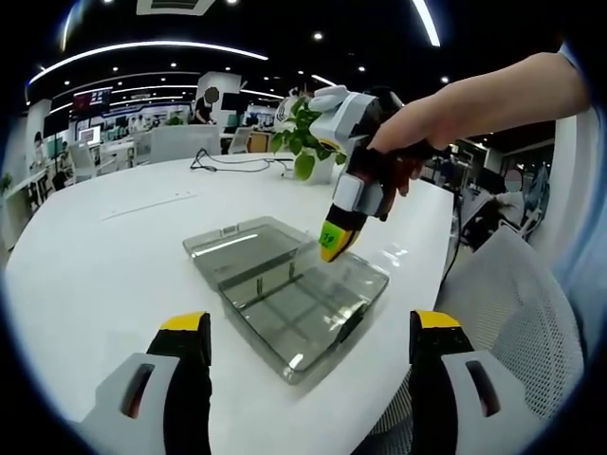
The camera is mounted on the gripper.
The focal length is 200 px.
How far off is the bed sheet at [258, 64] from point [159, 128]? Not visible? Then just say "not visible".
not visible
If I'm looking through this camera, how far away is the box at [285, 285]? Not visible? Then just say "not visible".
25.2 cm
